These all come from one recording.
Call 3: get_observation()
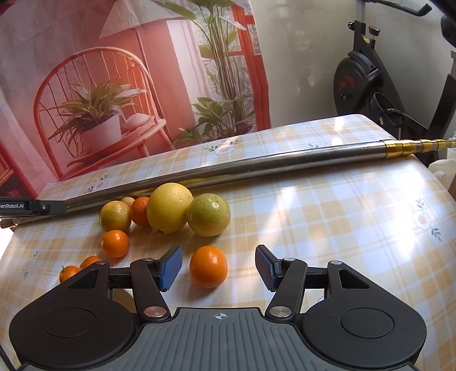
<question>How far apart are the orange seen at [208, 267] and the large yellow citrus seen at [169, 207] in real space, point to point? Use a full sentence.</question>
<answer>The orange seen at [208, 267] and the large yellow citrus seen at [169, 207] are 3.3 inches apart.</answer>
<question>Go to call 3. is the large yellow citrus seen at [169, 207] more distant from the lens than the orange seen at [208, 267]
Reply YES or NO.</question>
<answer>YES</answer>
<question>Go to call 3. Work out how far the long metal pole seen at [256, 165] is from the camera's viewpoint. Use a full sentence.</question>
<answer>The range from the camera to the long metal pole seen at [256, 165] is 10.9 inches.</answer>
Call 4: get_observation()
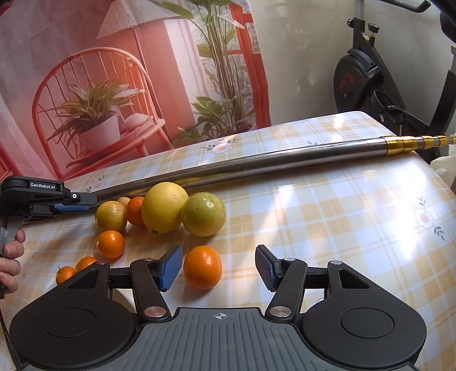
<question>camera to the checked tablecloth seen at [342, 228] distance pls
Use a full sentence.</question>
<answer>By my estimate, the checked tablecloth seen at [342, 228] is 7.6 inches from the camera.</answer>
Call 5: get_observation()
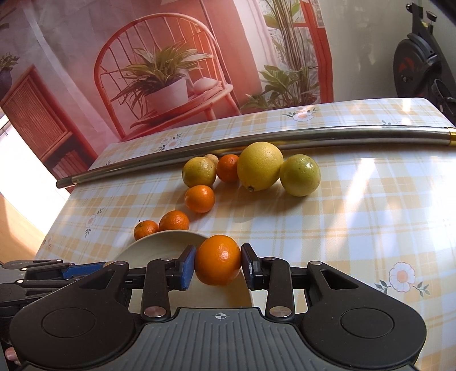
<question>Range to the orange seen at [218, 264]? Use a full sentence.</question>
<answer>In camera coordinates, the orange seen at [218, 264] has a depth of 4.7 inches.</answer>
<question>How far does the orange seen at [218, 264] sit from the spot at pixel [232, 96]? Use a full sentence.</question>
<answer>Taking depth into account, the spot at pixel [232, 96] and the orange seen at [218, 264] are 28.0 inches apart.</answer>
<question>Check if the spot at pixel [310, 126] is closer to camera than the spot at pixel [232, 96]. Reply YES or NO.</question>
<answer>YES</answer>
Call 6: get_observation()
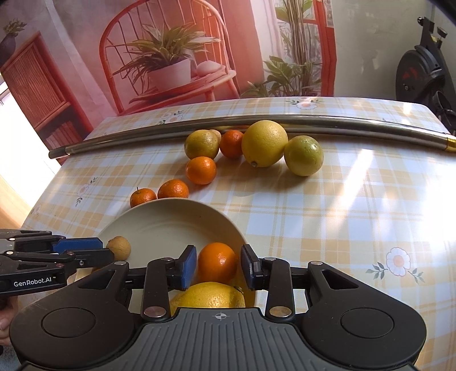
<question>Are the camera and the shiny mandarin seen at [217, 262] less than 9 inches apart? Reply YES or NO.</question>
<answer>YES</answer>
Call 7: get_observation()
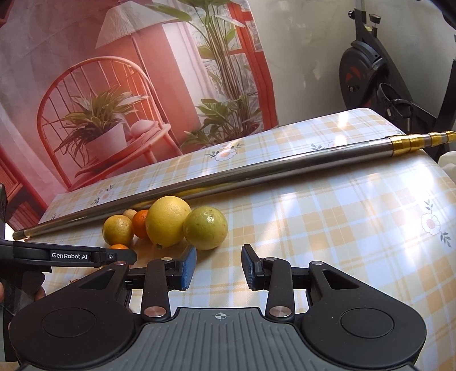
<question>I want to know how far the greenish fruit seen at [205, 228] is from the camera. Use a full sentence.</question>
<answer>The distance between the lens and the greenish fruit seen at [205, 228] is 8.3 inches.</answer>
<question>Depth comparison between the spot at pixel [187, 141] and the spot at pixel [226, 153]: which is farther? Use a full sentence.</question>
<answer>Comparing how far the spot at pixel [187, 141] and the spot at pixel [226, 153] are from the camera, the farther is the spot at pixel [187, 141].</answer>
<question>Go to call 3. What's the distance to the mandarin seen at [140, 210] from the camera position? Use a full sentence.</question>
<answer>The photo places the mandarin seen at [140, 210] at a depth of 10.1 inches.</answer>
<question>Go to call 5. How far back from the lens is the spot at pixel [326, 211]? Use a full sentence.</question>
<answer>Along the camera's viewing axis, the spot at pixel [326, 211] is 8.3 inches out.</answer>
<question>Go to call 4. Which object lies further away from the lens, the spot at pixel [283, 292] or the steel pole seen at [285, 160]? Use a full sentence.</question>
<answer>Between the spot at pixel [283, 292] and the steel pole seen at [285, 160], the greater distance from the camera belongs to the steel pole seen at [285, 160].</answer>
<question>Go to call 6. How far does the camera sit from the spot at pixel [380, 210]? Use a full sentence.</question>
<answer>The distance between the lens and the spot at pixel [380, 210] is 7.1 inches.</answer>
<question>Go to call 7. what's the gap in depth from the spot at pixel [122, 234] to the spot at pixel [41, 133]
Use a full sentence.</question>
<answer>The offset in depth of the spot at pixel [41, 133] relative to the spot at pixel [122, 234] is 8.1 inches.</answer>
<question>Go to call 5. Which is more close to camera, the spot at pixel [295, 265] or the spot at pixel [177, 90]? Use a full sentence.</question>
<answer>In the comparison between the spot at pixel [295, 265] and the spot at pixel [177, 90], the closer to the camera is the spot at pixel [295, 265].</answer>
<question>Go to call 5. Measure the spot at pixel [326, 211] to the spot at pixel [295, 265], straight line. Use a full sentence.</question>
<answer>From the spot at pixel [326, 211] to the spot at pixel [295, 265] it is 2.8 inches.</answer>
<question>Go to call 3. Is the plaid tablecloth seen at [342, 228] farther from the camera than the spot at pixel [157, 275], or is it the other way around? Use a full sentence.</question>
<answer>Depth comparison of the plaid tablecloth seen at [342, 228] and the spot at pixel [157, 275]: the farther is the plaid tablecloth seen at [342, 228].</answer>
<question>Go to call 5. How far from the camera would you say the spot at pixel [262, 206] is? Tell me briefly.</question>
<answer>The depth of the spot at pixel [262, 206] is 9.8 inches.</answer>
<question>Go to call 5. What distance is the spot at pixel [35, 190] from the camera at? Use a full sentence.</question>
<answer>The spot at pixel [35, 190] is at a depth of 35.1 inches.</answer>
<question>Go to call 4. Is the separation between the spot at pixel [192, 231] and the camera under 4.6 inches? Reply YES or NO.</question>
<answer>NO</answer>
